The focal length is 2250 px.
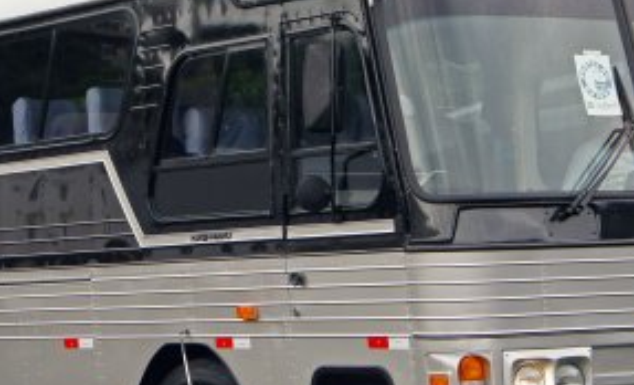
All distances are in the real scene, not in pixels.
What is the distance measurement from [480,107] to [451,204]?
532 millimetres

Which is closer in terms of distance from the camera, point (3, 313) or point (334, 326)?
point (334, 326)

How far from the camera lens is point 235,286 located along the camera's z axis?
11284 mm

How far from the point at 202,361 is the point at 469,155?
2.15m

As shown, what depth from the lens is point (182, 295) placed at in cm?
1166

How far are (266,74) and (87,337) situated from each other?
211 cm

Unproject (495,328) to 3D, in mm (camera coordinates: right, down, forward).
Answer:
(793, 604, 10069)

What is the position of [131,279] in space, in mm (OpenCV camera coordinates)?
(-995, 468, 12045)

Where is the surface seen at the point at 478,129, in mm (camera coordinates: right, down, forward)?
(734, -287, 10344)

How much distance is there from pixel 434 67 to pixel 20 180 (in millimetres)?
3385

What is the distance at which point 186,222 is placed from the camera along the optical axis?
1165cm

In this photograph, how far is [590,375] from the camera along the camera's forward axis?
1029cm

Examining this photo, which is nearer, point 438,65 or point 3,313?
point 438,65

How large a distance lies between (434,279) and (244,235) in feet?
4.72

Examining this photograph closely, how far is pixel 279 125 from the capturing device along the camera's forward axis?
36.3ft

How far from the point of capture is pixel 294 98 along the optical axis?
10979 millimetres

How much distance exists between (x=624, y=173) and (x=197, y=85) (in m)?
2.36

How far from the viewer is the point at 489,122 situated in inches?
408

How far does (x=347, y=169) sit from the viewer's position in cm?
1059

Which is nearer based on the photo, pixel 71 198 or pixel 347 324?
pixel 347 324

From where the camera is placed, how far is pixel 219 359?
11.5 m
